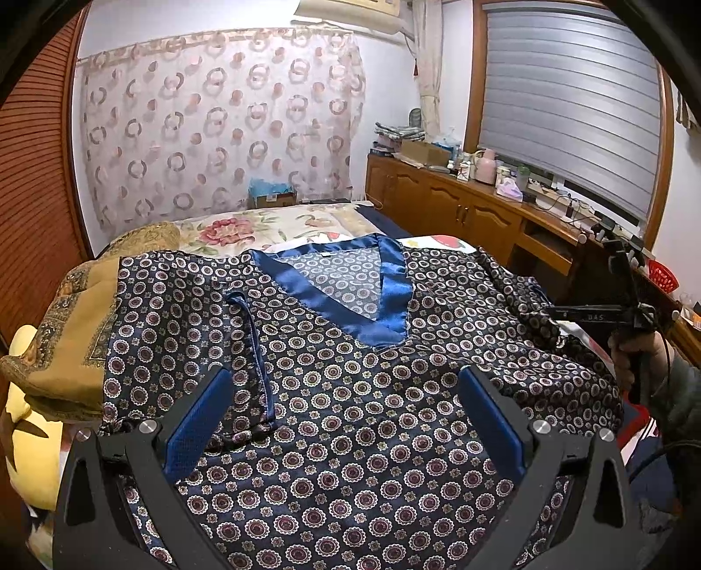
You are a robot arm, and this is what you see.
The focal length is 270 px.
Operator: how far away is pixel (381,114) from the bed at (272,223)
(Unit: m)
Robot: 1.57
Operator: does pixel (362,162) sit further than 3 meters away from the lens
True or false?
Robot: false
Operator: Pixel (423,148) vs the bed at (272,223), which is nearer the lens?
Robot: bed at (272,223)
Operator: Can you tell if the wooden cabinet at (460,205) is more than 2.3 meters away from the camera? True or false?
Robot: false
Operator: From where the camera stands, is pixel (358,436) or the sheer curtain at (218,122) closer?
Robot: pixel (358,436)
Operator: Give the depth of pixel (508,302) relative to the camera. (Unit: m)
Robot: 0.34
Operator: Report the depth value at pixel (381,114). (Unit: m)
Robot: 1.97
